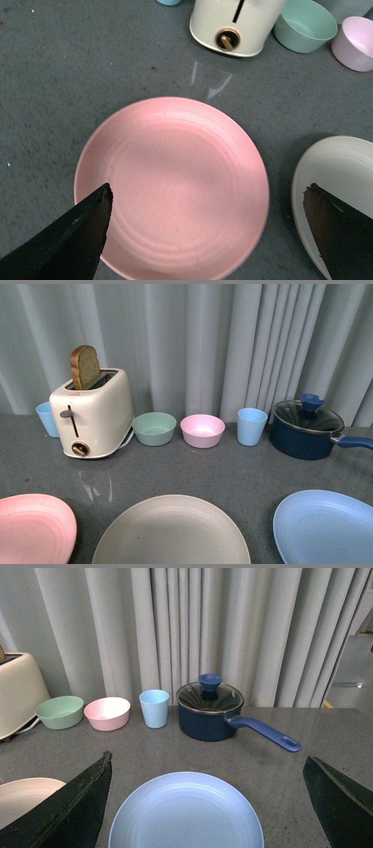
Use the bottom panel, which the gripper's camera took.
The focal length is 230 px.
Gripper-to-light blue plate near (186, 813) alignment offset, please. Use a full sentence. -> To face the light blue plate near (186, 813) head-on, the hand should translate 0.3 inches to the left and 10.7 inches down.
